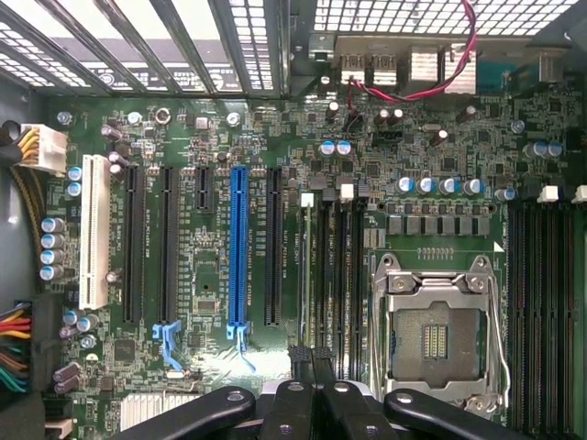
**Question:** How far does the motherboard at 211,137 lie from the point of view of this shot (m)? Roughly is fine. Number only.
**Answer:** 0.22

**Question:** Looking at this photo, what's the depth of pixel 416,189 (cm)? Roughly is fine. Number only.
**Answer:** 21

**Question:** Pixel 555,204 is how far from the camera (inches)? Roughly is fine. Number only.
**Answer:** 8

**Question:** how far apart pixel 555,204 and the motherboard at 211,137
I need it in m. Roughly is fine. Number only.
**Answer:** 0.20

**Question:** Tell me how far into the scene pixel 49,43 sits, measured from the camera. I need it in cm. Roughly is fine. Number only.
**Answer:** 16

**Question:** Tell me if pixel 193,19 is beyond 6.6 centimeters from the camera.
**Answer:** yep

